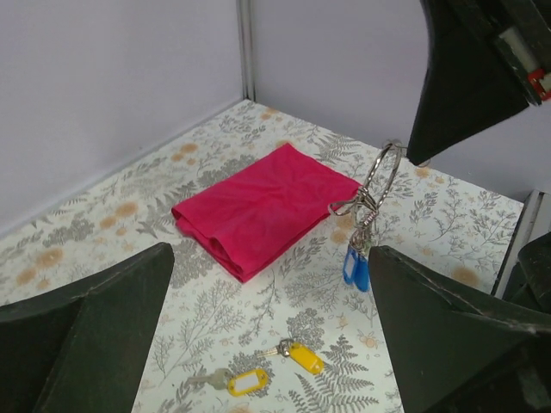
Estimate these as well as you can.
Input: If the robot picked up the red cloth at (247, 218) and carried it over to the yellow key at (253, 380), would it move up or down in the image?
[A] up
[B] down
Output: B
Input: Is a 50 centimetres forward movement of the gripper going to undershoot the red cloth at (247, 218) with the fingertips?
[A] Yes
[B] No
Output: B
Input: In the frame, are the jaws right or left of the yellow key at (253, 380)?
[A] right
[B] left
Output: A
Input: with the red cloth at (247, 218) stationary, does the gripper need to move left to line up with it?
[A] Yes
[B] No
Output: A
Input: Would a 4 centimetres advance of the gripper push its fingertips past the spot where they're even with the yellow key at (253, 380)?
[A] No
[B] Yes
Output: B
